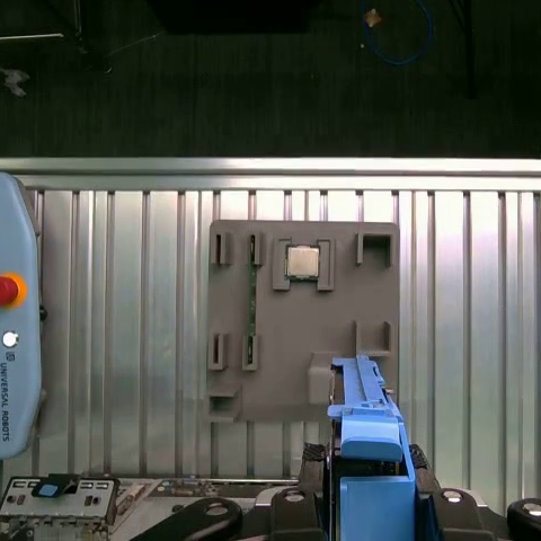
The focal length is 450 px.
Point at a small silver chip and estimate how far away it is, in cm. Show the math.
Position in the image: (303, 258)
Opposite edges: (286, 262), (318, 262)
Size in pixels = 318 - 286 = 32 px
Actual size ≈ 3.3 cm
Distance = focal length · actual size / size in pixels = 450 · 3.3 / 32 = 46.4 cm
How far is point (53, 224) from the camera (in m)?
0.491
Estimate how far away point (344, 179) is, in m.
0.491
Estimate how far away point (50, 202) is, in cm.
49.2
